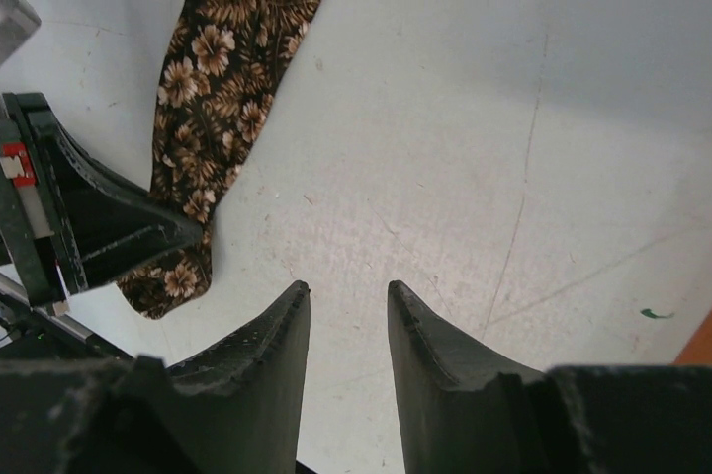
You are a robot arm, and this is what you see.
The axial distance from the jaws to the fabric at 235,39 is 0.154 meters.
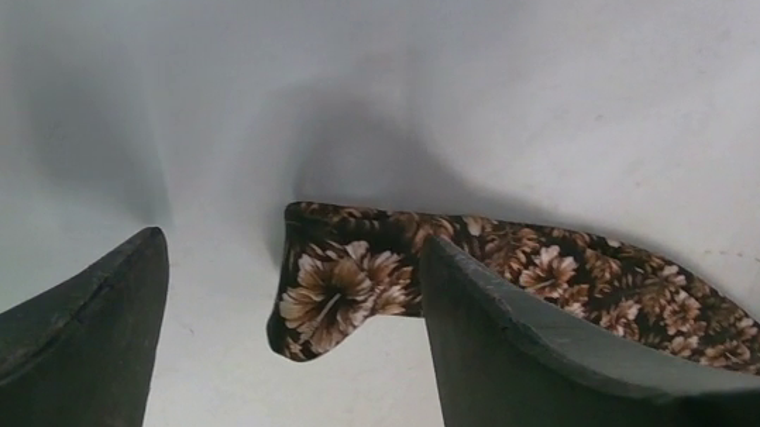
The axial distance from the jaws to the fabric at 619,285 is 0.034 meters.
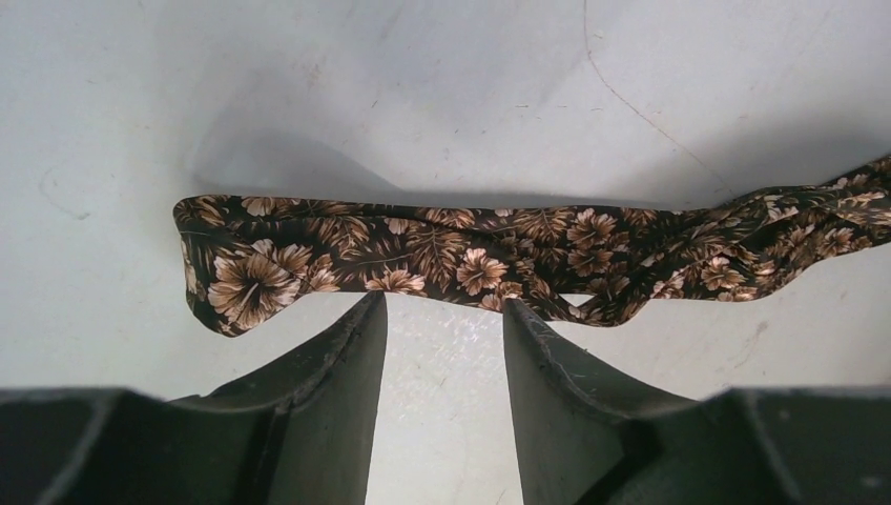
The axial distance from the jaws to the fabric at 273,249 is 0.008 meters.
